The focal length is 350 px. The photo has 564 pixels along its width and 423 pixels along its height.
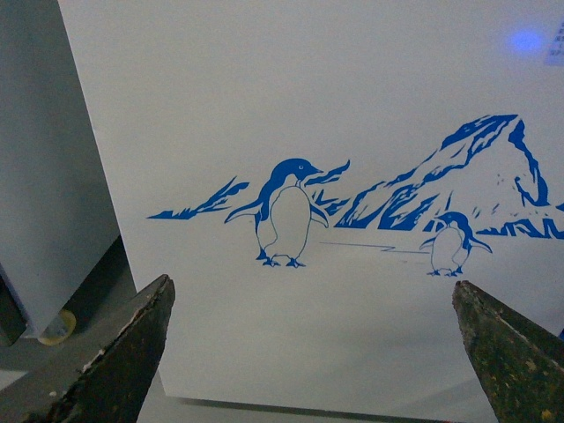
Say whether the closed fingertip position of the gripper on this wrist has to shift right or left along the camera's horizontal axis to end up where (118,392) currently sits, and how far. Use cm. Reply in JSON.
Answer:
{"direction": "left", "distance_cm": 4.3}

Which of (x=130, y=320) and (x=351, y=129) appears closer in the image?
(x=130, y=320)

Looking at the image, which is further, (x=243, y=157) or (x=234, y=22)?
(x=243, y=157)

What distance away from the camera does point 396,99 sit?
0.275 m

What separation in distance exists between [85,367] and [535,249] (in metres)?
0.384

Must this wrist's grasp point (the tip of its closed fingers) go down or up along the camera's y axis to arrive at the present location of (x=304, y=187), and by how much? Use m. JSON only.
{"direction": "up", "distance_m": 0.048}

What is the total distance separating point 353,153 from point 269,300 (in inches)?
7.32

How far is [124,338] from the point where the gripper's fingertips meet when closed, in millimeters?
51

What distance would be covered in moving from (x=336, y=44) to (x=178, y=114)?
0.453 ft

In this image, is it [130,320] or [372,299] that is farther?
[372,299]

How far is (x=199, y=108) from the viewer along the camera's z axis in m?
0.291

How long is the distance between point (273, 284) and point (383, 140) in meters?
0.185

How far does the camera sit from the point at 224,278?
0.378 metres

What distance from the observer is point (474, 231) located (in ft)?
1.070

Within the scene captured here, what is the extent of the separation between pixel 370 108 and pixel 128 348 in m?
0.257

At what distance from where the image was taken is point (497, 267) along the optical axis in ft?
1.124

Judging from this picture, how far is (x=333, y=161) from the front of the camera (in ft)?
1.000

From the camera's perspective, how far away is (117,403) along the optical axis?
2.85 inches

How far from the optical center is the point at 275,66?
269 mm

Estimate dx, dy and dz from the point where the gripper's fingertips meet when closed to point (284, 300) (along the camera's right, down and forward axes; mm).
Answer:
(-6, 71, 285)

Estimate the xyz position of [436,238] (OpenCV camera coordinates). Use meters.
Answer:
(0.147, 0.021, 0.333)

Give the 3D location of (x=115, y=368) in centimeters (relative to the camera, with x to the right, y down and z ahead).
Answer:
(-3.4, 3.1, 7.1)

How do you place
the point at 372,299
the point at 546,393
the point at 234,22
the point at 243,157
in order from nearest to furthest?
1. the point at 546,393
2. the point at 234,22
3. the point at 243,157
4. the point at 372,299

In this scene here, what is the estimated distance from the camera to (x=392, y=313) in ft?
1.256

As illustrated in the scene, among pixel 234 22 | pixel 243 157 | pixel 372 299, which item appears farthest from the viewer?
pixel 372 299

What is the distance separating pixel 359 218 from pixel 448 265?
10.5 centimetres

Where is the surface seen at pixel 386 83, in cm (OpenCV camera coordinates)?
(8.1, -10.3, 27.0)
